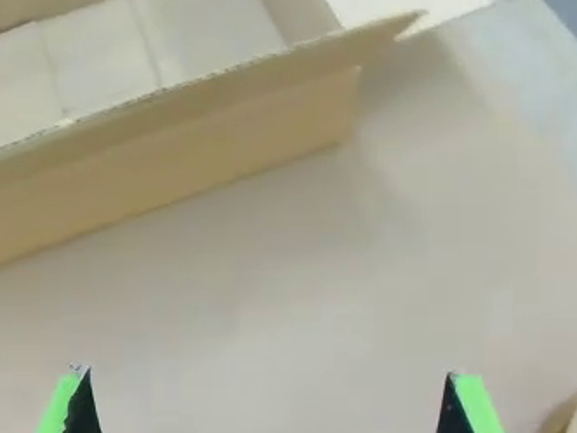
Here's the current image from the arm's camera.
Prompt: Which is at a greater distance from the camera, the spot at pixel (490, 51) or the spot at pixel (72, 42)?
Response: The spot at pixel (490, 51) lies farther out.

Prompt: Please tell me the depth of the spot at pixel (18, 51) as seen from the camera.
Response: The camera is 57.0 cm from the spot at pixel (18, 51).

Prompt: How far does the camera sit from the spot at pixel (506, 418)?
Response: It's roughly 44.4 cm from the lens.

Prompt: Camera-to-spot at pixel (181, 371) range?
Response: Roughly 44.9 cm from the viewpoint.

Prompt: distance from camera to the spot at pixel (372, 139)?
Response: That's 54.3 cm.

